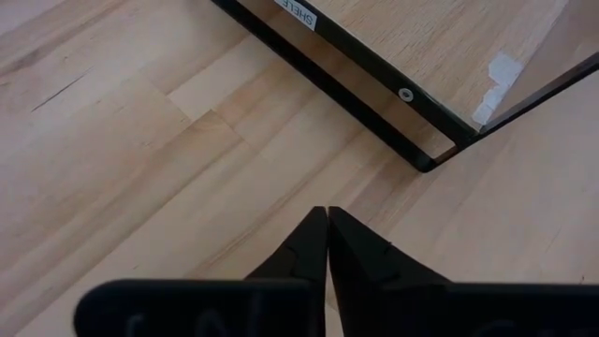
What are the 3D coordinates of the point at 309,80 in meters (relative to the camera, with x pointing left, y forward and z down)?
(-0.004, 0.184, -0.055)

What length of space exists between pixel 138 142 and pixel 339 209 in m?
0.117

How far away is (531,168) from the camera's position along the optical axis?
0.181m

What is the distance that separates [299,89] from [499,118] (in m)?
0.105

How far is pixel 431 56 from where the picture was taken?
14.3cm

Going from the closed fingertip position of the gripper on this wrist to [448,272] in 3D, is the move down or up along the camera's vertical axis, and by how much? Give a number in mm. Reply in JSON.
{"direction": "down", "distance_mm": 33}

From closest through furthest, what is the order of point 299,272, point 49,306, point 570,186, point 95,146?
point 299,272
point 49,306
point 95,146
point 570,186

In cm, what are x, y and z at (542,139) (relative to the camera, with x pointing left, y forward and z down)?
(-15.1, 18.9, -2.1)

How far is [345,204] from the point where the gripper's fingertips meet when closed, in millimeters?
53

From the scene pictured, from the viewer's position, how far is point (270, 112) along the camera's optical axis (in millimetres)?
174

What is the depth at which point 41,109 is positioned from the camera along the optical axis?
0.157 m

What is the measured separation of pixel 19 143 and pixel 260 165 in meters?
0.121

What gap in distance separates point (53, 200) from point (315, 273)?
0.147 meters

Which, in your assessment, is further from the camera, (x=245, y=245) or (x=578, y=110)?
(x=578, y=110)

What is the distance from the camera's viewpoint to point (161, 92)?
16.9cm

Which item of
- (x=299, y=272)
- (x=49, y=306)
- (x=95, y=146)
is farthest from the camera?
(x=95, y=146)

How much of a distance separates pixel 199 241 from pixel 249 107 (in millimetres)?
78

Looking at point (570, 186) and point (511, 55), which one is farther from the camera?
point (570, 186)

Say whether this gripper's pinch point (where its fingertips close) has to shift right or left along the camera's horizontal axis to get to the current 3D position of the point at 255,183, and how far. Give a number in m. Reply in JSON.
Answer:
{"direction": "left", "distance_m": 0.034}

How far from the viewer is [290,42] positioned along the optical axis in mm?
191

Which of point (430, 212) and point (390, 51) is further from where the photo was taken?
point (430, 212)

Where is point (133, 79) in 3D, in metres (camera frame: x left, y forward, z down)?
(0.095, 0.170, -0.052)

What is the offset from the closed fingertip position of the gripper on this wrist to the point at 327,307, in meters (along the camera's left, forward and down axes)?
(-0.002, 0.033, 0.045)

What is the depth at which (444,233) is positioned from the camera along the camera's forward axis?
6.37 inches

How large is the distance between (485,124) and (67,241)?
19.7 cm

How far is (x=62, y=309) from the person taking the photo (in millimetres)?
130

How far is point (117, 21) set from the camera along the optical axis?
0.593 ft
